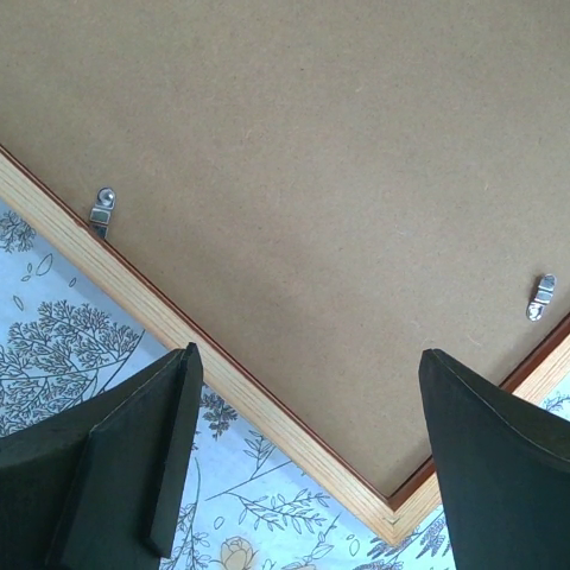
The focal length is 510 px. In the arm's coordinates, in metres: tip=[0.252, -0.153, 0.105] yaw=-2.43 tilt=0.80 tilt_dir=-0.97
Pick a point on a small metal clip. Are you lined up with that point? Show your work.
Small metal clip: pixel (548, 282)
Spot straight below the gripper: (291, 316)
Gap right in the picture ≈ 0.123 m
Gap up in the picture ≈ 0.015 m
Picture right, in the arm's axes = (cos(yaw), sin(yaw)) = (cos(-2.43), sin(-2.43)) = (-0.757, -0.653)
Picture up, in the arm's axes = (-sin(yaw), cos(yaw)) = (0.653, -0.757)
Move = gap right × picture right + gap up × picture up = 0.123 × (-0.757, -0.653) + 0.015 × (0.653, -0.757) = (-0.083, -0.092) m
Target = tip + move = (0.252, -0.153) + (-0.083, -0.092) = (0.169, -0.245) m
Length of the move = √((-0.083)² + (-0.092)²) = 0.124 m
Lined up (within 0.02 m)? 0.124 ≥ 0.02, so no
